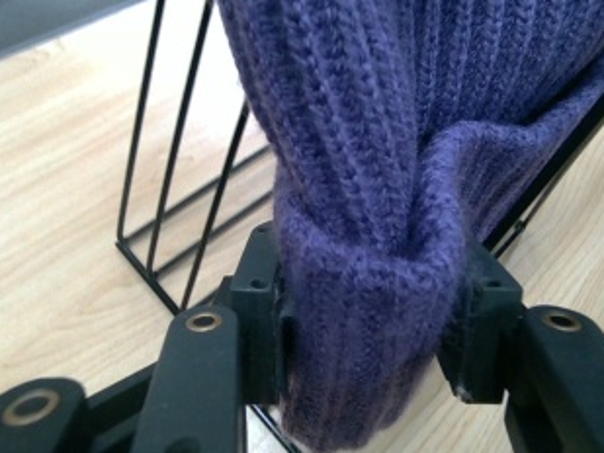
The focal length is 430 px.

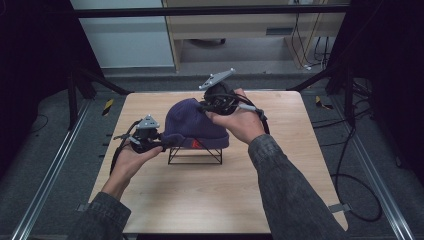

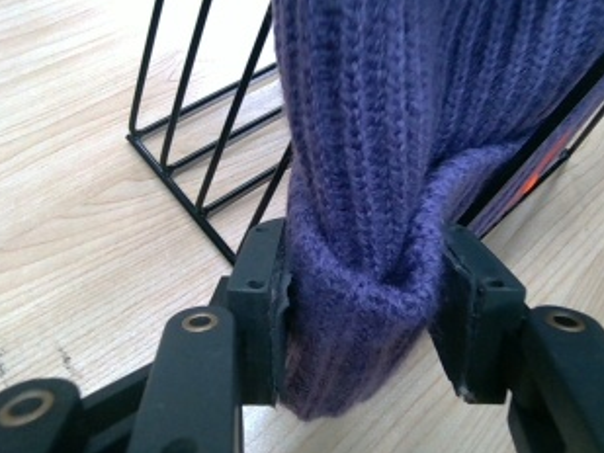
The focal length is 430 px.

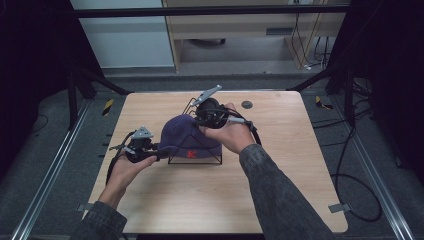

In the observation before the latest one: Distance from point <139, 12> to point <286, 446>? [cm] 27.5 cm
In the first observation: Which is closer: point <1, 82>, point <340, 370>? point <340, 370>
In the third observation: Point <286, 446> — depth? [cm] 16.4 cm
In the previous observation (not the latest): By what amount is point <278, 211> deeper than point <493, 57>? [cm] 13.8 cm
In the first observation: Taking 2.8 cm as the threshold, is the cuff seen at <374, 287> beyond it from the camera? yes
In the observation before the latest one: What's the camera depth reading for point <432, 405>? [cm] 17.5 cm
